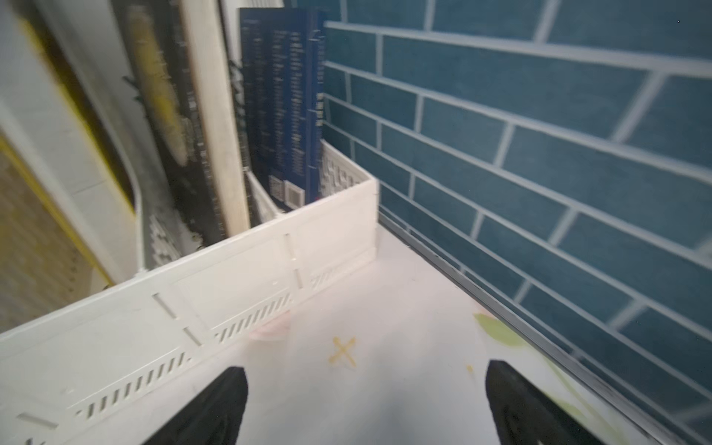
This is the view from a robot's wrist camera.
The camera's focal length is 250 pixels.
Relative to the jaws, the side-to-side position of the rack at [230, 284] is 9.0 centimetres to the left.
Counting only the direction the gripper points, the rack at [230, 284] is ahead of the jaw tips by 7.7 centimetres.
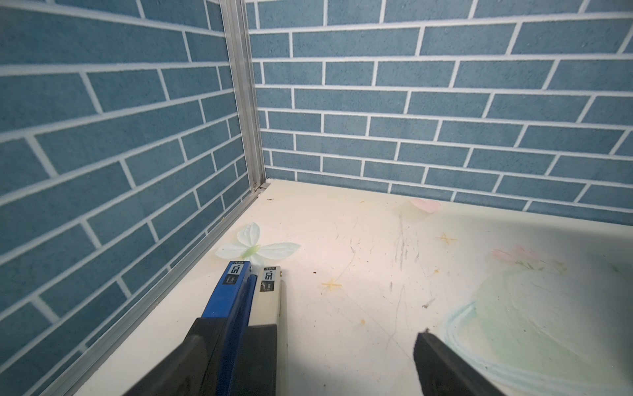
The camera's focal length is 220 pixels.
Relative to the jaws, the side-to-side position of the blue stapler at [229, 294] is 7.6 centimetres to the left.
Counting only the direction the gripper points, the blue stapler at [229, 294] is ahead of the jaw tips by 9.2 centimetres.
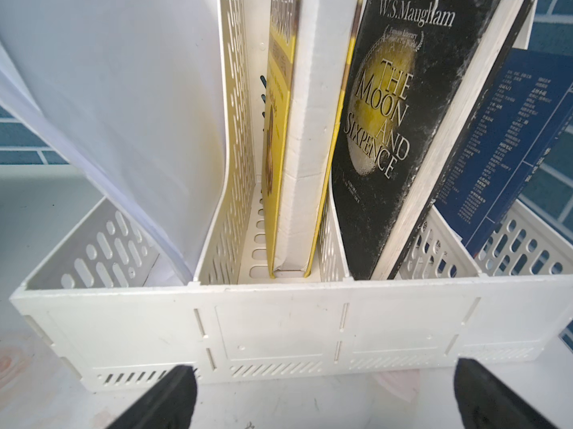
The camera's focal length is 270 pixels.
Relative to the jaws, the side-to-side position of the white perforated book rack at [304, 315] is 0.7 centimetres to the left.
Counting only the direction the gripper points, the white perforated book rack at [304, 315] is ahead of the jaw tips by 5.2 centimetres.
